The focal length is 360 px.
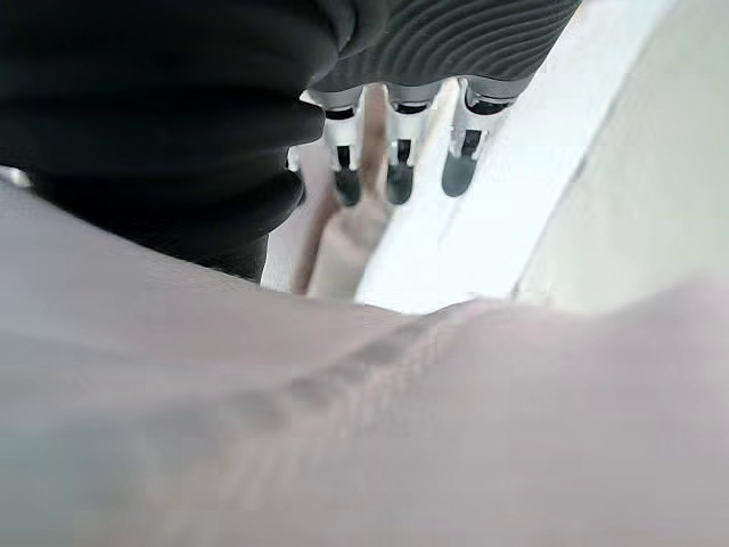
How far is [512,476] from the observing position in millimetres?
93

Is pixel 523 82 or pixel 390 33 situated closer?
pixel 390 33

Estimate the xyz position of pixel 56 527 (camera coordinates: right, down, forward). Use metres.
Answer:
(-0.052, 0.042, 0.062)

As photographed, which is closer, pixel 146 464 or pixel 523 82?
pixel 146 464

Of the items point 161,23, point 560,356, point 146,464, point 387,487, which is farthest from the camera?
point 560,356

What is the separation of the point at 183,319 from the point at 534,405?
99 millimetres

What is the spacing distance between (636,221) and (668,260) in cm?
7.2

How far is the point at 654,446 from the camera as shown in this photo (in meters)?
0.111

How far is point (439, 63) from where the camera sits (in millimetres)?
76

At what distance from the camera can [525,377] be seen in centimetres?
11.3

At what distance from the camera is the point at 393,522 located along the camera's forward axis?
0.258ft

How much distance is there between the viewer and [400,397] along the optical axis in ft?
0.310

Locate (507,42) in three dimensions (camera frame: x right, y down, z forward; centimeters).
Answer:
(3.1, -4.8, 7.1)

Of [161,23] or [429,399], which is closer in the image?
[161,23]

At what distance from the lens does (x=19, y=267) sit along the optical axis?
0.205ft

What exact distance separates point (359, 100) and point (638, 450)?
139mm

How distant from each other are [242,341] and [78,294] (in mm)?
35

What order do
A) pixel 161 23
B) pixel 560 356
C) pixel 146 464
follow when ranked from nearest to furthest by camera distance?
pixel 161 23, pixel 146 464, pixel 560 356

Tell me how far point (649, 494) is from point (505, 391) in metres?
0.048

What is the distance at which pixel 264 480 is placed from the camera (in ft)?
0.230

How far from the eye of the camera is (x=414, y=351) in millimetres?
106

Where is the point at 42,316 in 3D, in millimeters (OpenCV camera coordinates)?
(-57, 5, 67)

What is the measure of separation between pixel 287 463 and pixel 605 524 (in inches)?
3.36
